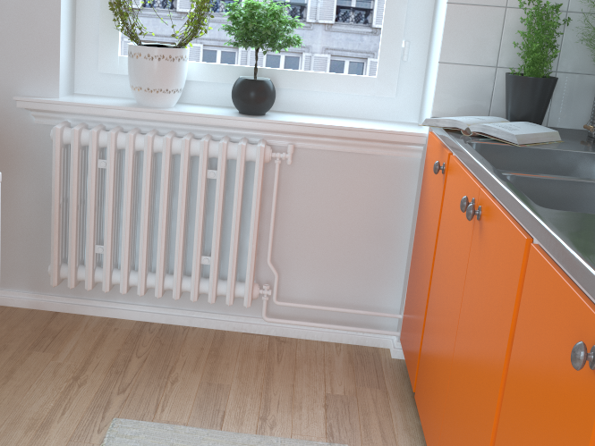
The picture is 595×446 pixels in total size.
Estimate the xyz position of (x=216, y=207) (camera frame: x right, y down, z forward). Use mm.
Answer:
(-276, -52, 2696)

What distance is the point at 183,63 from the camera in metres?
2.71

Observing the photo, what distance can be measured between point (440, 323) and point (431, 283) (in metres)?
0.21

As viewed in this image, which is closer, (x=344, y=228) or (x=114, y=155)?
(x=114, y=155)

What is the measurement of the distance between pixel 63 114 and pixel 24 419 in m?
1.09

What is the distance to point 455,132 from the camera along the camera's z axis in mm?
2329

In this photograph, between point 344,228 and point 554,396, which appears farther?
point 344,228

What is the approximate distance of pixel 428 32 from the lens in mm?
2841

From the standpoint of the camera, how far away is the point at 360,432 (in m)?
2.34

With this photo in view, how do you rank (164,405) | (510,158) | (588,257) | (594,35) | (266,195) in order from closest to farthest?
(588,257) < (510,158) < (164,405) < (594,35) < (266,195)

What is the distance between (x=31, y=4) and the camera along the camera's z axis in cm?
266

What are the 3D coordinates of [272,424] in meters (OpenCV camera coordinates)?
(-0.07, 0.59, 2.32)

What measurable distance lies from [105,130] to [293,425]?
118cm

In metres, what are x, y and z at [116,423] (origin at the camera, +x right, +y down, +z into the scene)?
(-0.51, 0.57, 2.21)

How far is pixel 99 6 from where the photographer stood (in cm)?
283

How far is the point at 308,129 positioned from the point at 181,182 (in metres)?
0.47

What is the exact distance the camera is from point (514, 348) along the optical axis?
145 centimetres

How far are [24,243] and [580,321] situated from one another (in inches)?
88.0

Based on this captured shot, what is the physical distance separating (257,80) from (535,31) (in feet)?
2.93

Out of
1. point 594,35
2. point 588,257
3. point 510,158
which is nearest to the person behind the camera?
point 588,257

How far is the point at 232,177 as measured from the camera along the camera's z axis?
9.21ft

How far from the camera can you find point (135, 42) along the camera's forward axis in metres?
2.73
